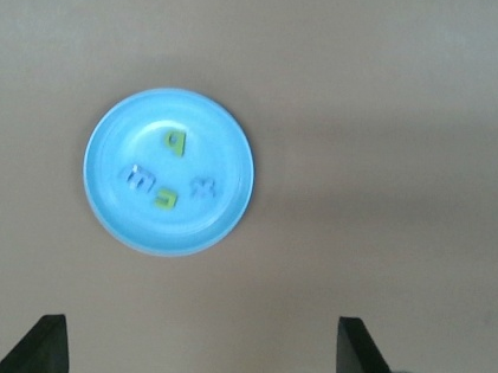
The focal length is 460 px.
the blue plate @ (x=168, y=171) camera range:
22 in
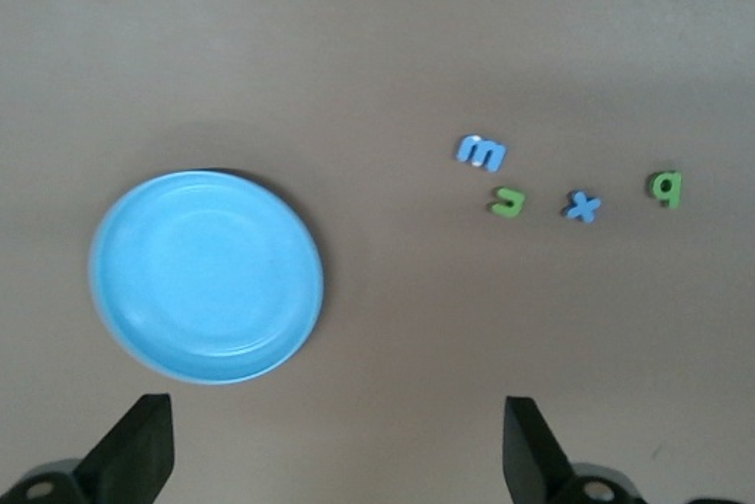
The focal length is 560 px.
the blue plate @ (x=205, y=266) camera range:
20 in
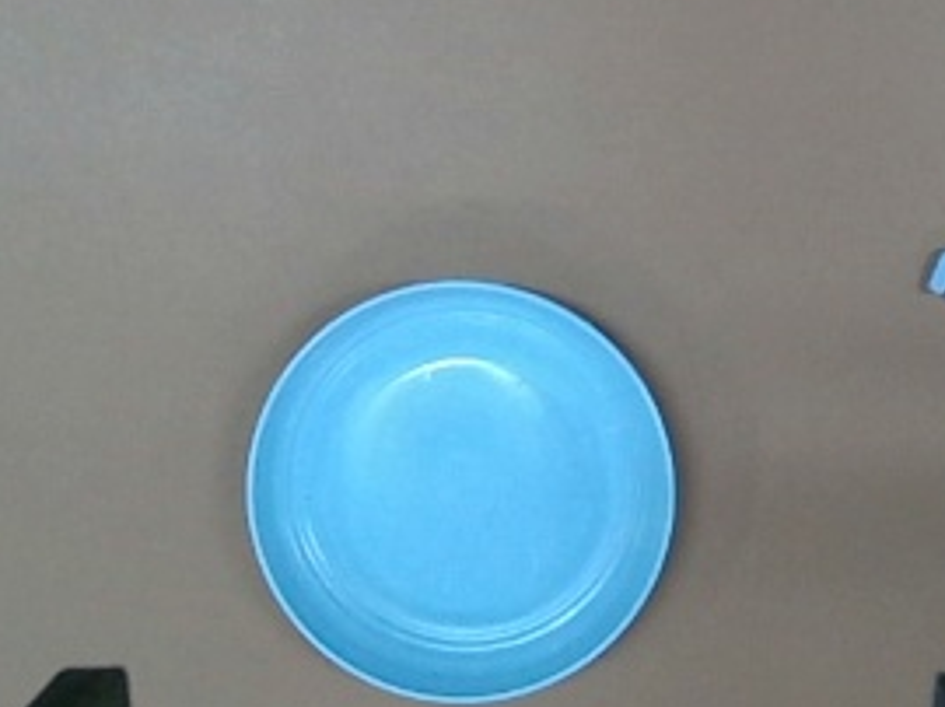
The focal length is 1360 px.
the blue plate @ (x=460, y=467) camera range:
26 in
